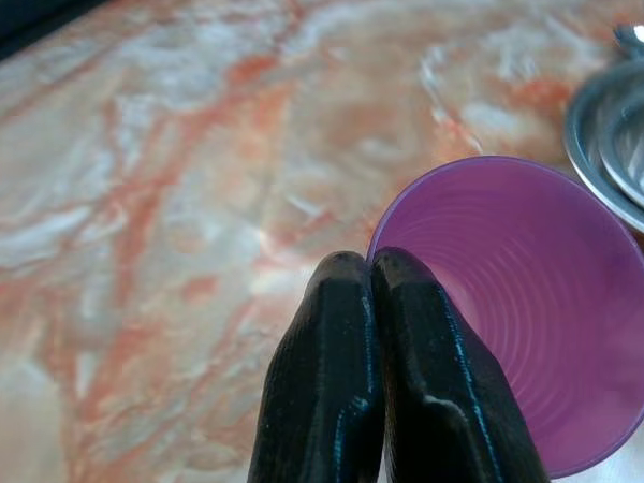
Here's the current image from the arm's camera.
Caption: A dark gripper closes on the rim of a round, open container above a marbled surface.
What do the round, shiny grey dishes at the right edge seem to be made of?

Metal, probably steel

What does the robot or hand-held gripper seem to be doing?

It seems to be grasping the rim of a cup, perhaps to pick it up or put it down.

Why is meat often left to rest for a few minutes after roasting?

Resting helps the meat hold on to its juices when it is cut.

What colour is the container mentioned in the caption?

Purple

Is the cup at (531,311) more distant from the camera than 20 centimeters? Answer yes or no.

No

